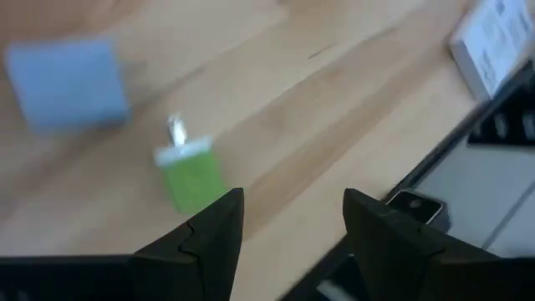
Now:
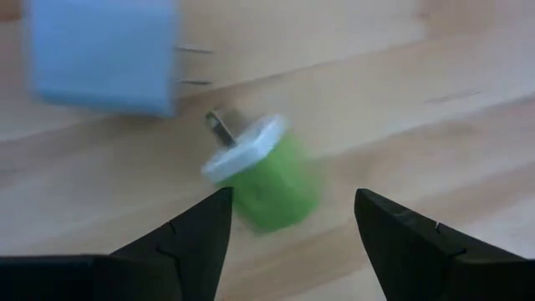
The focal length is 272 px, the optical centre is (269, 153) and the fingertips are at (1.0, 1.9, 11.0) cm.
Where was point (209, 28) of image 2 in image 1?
[135, 49]
